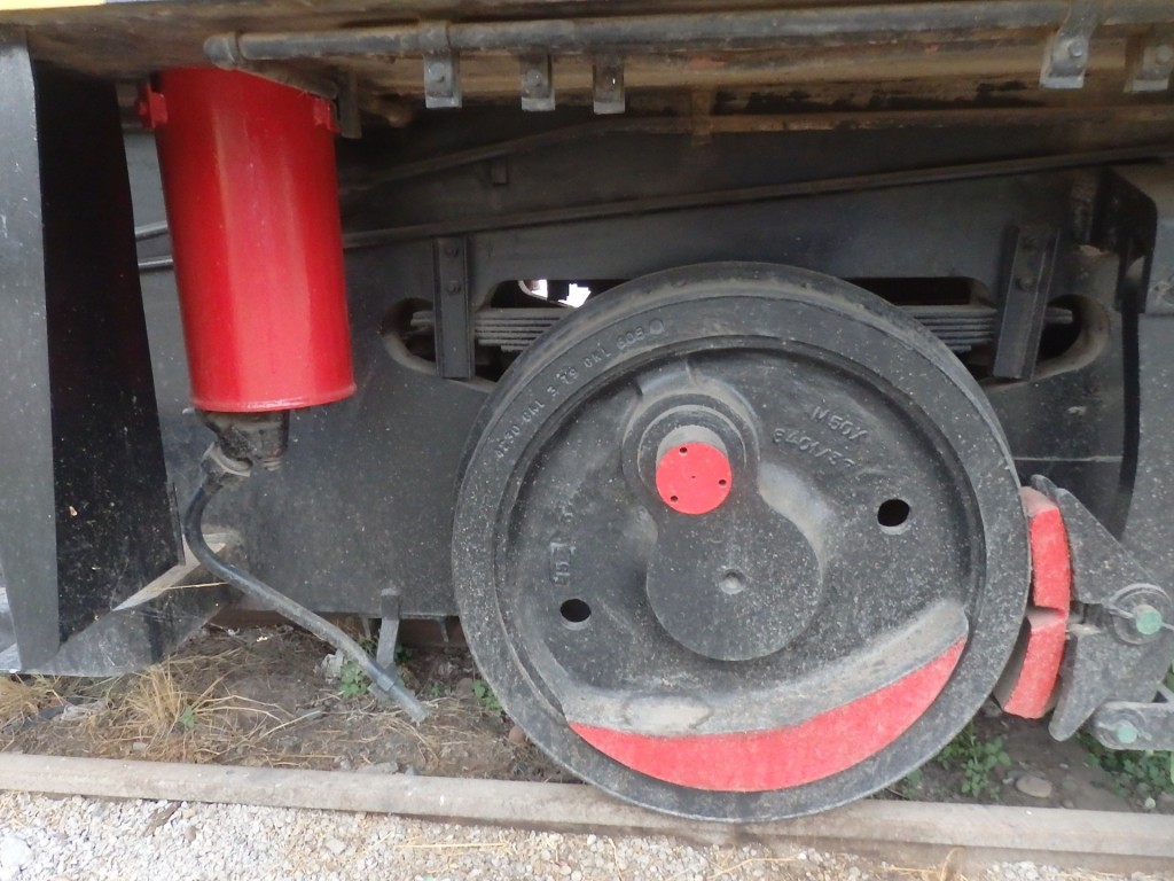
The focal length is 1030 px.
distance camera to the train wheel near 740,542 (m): 1.72
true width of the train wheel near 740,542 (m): 0.94
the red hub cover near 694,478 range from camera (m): 1.60
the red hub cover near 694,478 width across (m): 0.12
